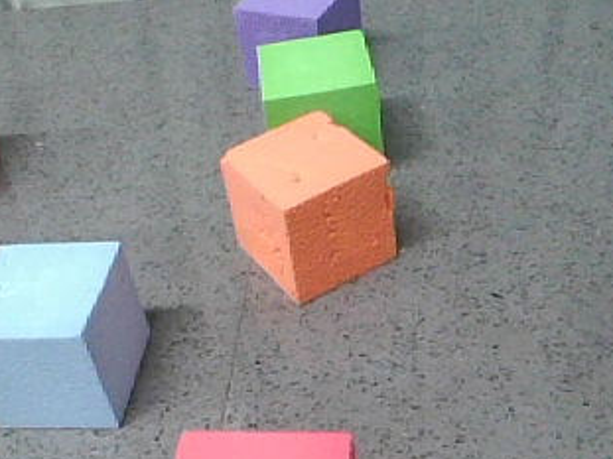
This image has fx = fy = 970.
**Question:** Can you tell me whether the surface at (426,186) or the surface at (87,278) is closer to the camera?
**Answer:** The surface at (87,278) is nearer the lens.

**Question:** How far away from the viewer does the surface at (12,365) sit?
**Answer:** Roughly 0.410 m from the viewpoint.

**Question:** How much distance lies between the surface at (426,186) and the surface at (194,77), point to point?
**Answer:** About 0.207 m, straight-line.

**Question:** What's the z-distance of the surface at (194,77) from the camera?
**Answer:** Approximately 0.664 m.

